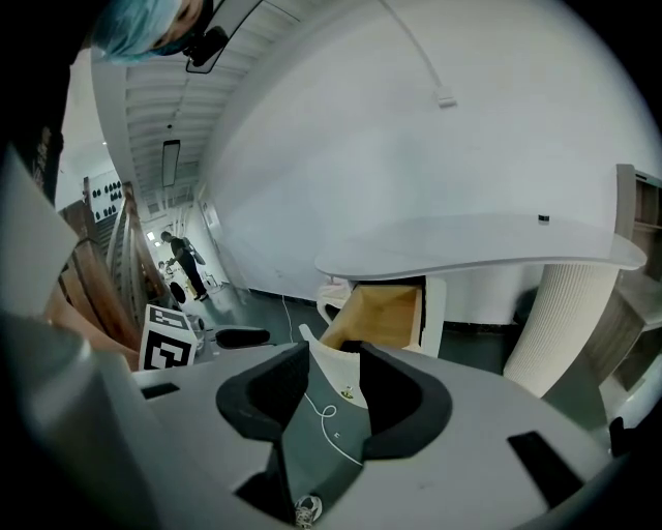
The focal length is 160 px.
What's the distance from my viewpoint to the point at column 444, row 256? Answer in metres. -> roughly 0.32 metres
What's the distance from my viewpoint to the point at column 211, row 231? Answer in metres. -> roughly 2.67 metres
What's the distance from my viewpoint to the point at column 340, row 235? Answer in metres. -> roughly 1.07 metres
What's the distance from my viewpoint to the point at column 227, row 201? Answer in metres. -> roughly 1.82 metres
What's the distance from my viewpoint to the point at column 258, row 254? Answer in metres. -> roughly 1.86 metres
What's the distance from my viewpoint to the point at column 441, row 163? Answer in metres. -> roughly 0.57 metres
Guess how far the point at column 210, row 173 is from the lens. Answer in metres. -> roughly 1.84 metres
